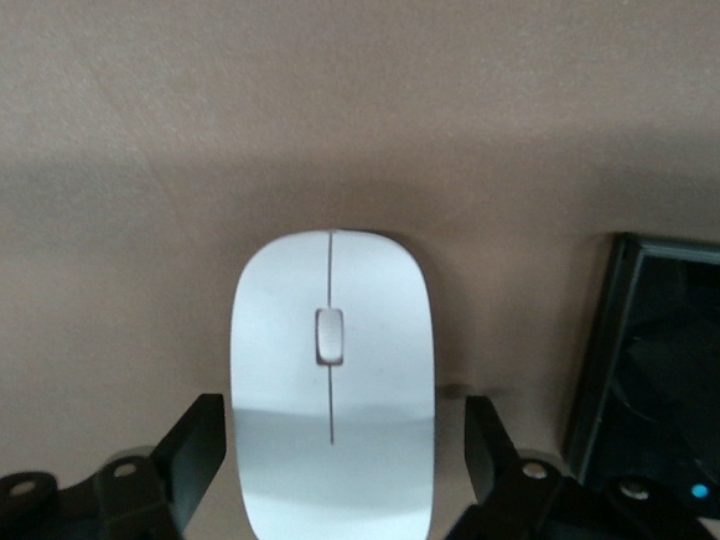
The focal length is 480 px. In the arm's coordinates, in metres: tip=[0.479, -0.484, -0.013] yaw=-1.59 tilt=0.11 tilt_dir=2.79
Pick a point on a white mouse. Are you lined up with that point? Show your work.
White mouse: pixel (331, 368)
Going straight down, the gripper lands at: (344, 429)
Error right in the image ~ 0.001 m
Error up in the image ~ 0.039 m
Image right, in the arm's axes = (cos(yaw), sin(yaw)) = (cos(-1.59), sin(-1.59)) = (-0.019, -1.000)
Image up, in the arm's axes = (-sin(yaw), cos(yaw)) = (1.000, -0.019)
Move = error right * image right + error up * image up = 0.001 * (-0.019, -1.000) + 0.039 * (1.000, -0.019) = (0.039, -0.002) m
Target = tip + move = (0.479, -0.484) + (0.039, -0.002) = (0.518, -0.486) m
Distance to move = sqrt(0.039**2 + (-0.002)**2) = 0.039 m
Lined up (within 0.02 m)? 0.039 >= 0.02, so no
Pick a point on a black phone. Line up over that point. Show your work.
Black phone: pixel (680, 379)
Going straight down, the gripper lands at: (344, 429)
Error right in the image ~ 0.095 m
Error up in the image ~ 0.030 m
Image right, in the arm's axes = (cos(yaw), sin(yaw)) = (cos(-1.59), sin(-1.59)) = (-0.019, -1.000)
Image up, in the arm's axes = (-sin(yaw), cos(yaw)) = (1.000, -0.019)
Move = error right * image right + error up * image up = 0.095 * (-0.019, -1.000) + 0.030 * (1.000, -0.019) = (0.028, -0.096) m
Target = tip + move = (0.479, -0.484) + (0.028, -0.096) = (0.507, -0.580) m
Distance to move = sqrt(0.028**2 + (-0.096)**2) = 0.100 m
Lined up to begin with (within 0.02 m)? 0.100 >= 0.02, so no
